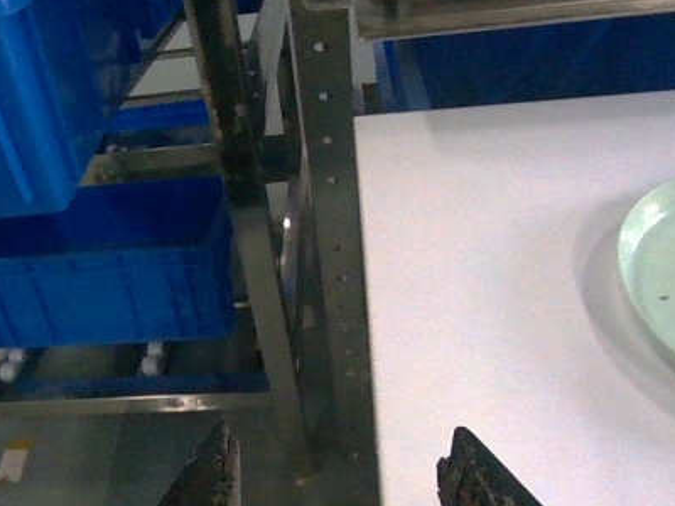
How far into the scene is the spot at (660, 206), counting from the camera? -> The range from the camera to the spot at (660, 206) is 0.415 m.
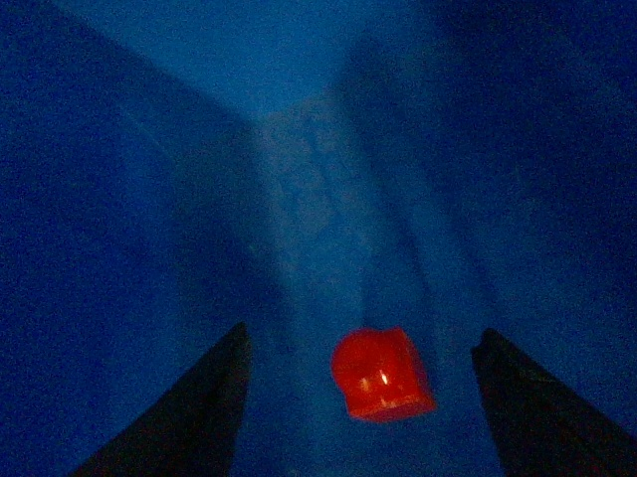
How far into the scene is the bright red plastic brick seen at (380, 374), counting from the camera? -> The range from the camera to the bright red plastic brick seen at (380, 374) is 0.156 m.
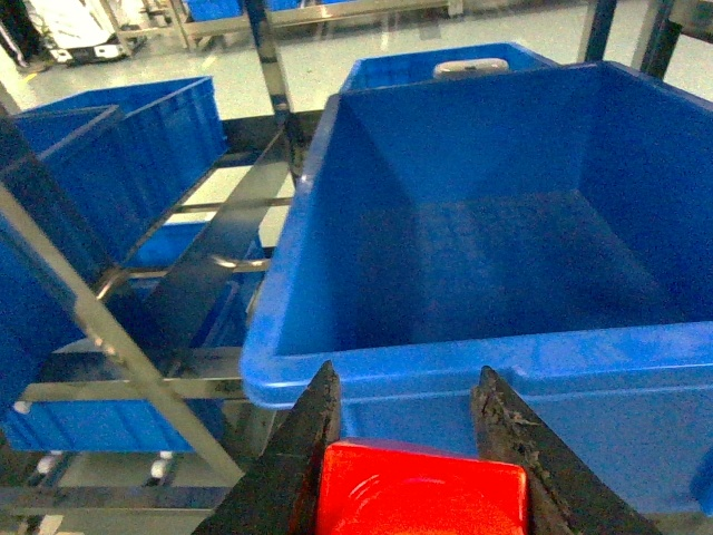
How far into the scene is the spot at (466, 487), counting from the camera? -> The range from the camera to the spot at (466, 487) is 0.069 m.
